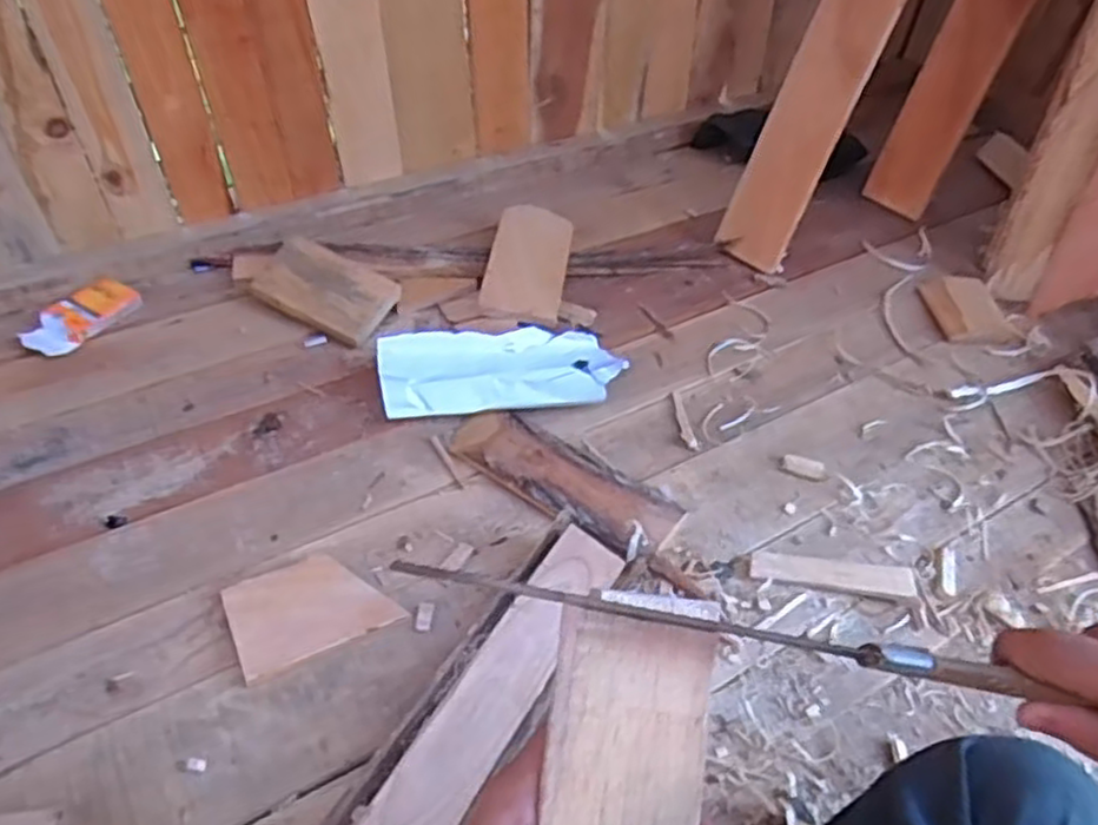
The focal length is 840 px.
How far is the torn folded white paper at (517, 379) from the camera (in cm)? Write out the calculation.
Opposite edges: (378, 380), (628, 361)
Actual size ≈ 27.9 cm
Size in pixels = sqrt((628 - 378)^2 + (380 - 361)^2) = 251 px
Distance from the camera = focal length * actual size / size in pixels = 840 * 27.9 / 251 = 93.4 cm
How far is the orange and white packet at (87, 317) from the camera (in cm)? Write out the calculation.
Opposite edges: (28, 350), (127, 284)
Actual size ≈ 13.4 cm
Size in pixels = sqrt((127 - 28)^2 + (350 - 284)^2) = 119 px
Distance from the camera = focal length * actual size / size in pixels = 840 * 13.4 / 119 = 94.6 cm
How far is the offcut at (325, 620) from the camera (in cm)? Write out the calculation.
Opposite edges: (243, 674), (406, 610)
Actual size ≈ 15.0 cm
Size in pixels = sqrt((406 - 243)^2 + (674 - 610)^2) = 175 px
Distance from the camera = focal length * actual size / size in pixels = 840 * 15.0 / 175 = 72.0 cm
